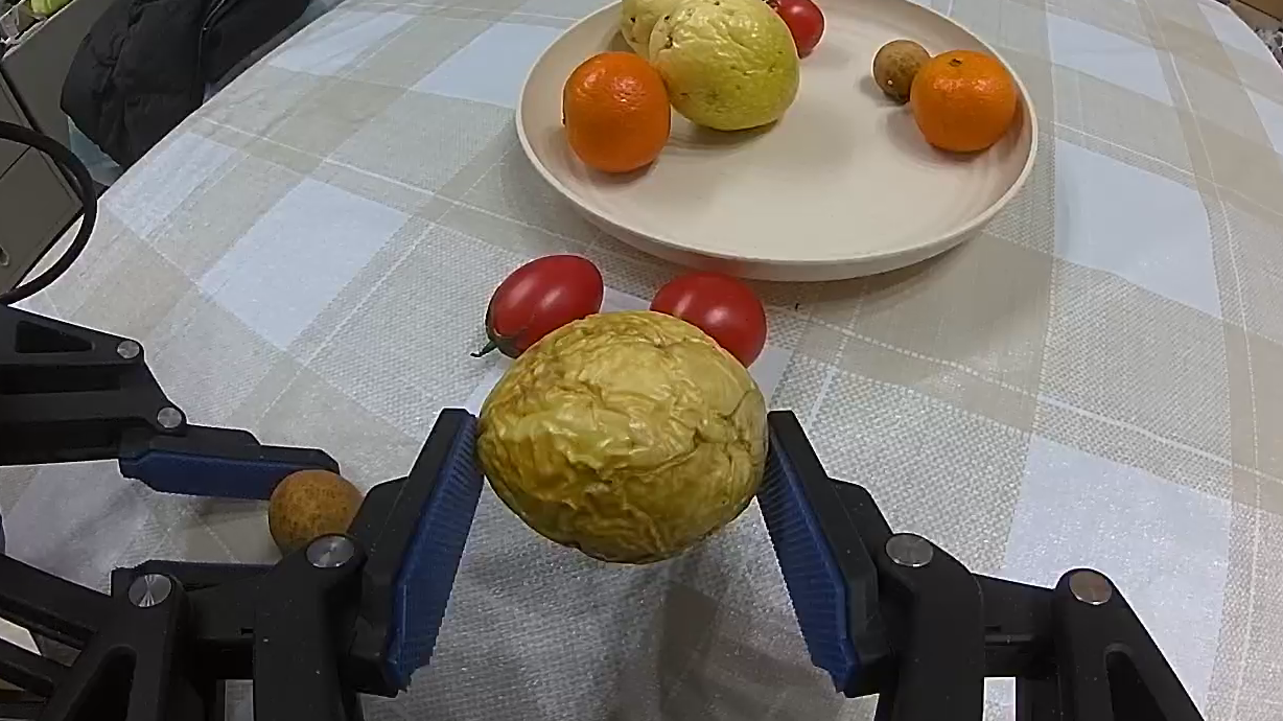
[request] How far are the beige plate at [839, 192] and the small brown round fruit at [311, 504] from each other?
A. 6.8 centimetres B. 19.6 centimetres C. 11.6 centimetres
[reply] B
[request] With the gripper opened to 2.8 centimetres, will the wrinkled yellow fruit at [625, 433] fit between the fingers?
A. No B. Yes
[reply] A
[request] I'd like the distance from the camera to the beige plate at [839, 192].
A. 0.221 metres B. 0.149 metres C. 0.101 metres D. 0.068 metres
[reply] A
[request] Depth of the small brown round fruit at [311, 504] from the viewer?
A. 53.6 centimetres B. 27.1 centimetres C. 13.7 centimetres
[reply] C
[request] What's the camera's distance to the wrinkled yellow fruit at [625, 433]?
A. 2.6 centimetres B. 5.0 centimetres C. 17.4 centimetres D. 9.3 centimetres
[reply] D
